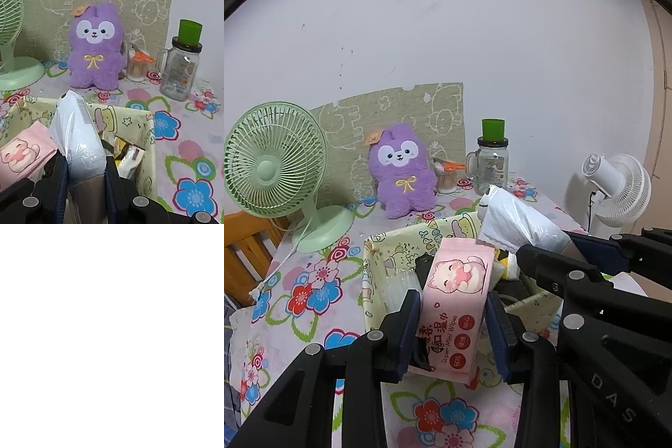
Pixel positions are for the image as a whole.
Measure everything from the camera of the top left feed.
Question: What's the spatial distance between the green lid near (189, 33) and the purple plush toy near (96, 53)? Answer in a sentence.
Answer: I'd say 0.214 m.

Question: How much is the width of the purple plush toy near (96, 53)? Tell me briefly.
Answer: Looks like 0.121 m.

Question: Report the depth value at the purple plush toy near (96, 53). Tell me briefly.
Answer: About 0.451 m.

